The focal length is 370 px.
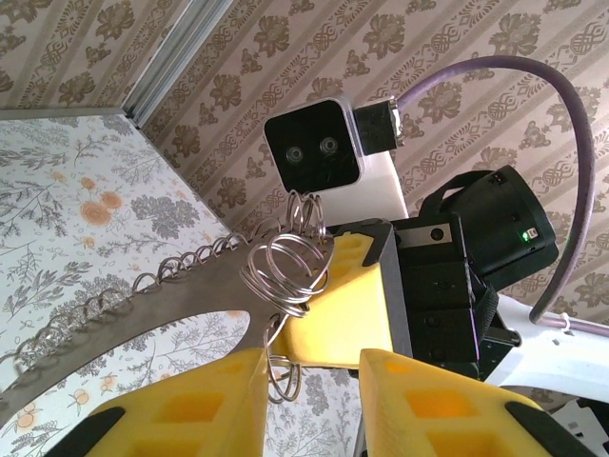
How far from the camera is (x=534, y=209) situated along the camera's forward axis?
217 mm

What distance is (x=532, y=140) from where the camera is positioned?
23.14 inches

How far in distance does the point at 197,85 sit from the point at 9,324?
522mm

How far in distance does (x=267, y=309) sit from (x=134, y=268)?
45.1 cm

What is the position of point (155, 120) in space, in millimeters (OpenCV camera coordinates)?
(-316, -226, 766)

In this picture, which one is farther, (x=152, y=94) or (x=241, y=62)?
(x=152, y=94)

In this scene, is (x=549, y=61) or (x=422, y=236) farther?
(x=549, y=61)

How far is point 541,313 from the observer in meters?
0.24

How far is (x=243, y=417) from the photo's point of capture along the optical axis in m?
0.07

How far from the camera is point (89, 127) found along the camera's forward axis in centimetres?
60.6

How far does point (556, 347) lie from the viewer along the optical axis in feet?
0.93

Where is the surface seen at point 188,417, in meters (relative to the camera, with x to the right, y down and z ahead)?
(-0.023, 0.037, 0.071)

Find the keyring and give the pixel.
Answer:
(299,306)

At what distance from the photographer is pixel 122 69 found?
65.0 cm

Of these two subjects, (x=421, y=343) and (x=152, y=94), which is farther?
(x=152, y=94)

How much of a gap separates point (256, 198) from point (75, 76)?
1.194 ft

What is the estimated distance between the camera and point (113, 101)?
2.318 ft

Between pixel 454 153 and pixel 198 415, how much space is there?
2.095 ft
